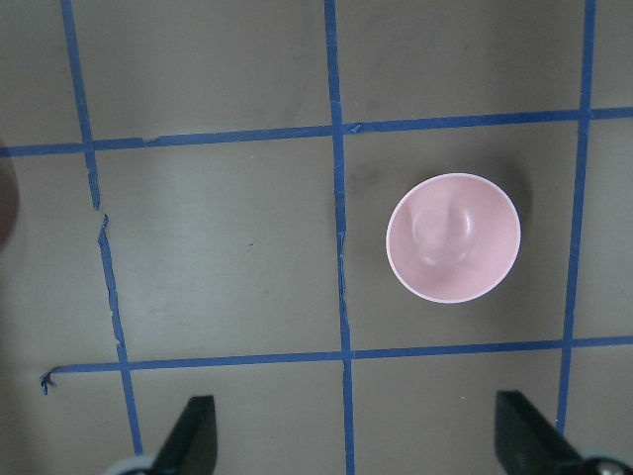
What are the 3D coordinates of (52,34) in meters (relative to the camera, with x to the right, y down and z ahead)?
(-0.247, -0.191, 0.426)

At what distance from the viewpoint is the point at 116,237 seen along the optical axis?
467mm

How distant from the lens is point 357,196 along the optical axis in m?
0.457

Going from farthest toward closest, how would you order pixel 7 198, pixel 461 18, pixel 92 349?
pixel 92 349, pixel 7 198, pixel 461 18

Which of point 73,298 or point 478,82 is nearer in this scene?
point 478,82

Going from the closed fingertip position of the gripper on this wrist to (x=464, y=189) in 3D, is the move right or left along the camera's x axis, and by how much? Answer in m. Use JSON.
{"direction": "right", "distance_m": 0.126}

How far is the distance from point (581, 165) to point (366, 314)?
0.258 meters

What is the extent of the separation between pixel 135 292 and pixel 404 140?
1.032 ft

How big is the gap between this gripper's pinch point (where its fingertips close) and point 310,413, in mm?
376

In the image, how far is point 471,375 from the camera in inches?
19.65

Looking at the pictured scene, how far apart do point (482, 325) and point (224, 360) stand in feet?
0.915

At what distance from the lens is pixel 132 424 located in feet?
1.689

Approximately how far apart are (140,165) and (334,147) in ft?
0.627

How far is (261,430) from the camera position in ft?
1.691

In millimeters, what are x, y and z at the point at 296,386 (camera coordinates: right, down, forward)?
(-24, 161, 503)

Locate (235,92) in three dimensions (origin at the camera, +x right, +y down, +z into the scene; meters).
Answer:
(-0.078, -0.139, 0.436)

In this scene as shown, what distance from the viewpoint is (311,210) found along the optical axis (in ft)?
1.510

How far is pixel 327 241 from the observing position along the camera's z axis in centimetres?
46.7

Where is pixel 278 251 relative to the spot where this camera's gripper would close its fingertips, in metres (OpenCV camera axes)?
(-0.052, -0.045, 0.309)

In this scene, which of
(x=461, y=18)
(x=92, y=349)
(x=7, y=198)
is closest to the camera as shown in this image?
(x=461, y=18)

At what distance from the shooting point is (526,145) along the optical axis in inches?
17.54

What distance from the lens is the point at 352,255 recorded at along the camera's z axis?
0.471 meters

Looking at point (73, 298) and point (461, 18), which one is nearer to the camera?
point (461, 18)

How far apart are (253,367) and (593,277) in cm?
37.0

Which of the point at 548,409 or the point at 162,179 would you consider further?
the point at 548,409

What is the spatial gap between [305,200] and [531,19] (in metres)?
0.268

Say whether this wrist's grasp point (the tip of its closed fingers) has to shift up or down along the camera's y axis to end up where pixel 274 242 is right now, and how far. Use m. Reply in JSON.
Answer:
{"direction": "up", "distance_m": 0.054}
